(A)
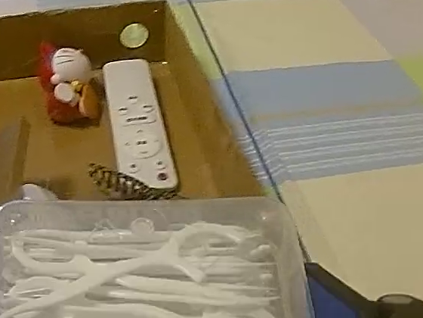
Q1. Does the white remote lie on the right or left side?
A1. left

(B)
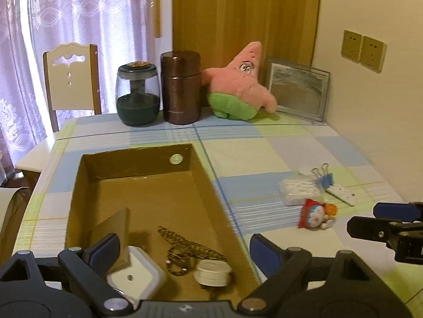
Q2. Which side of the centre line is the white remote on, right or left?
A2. right

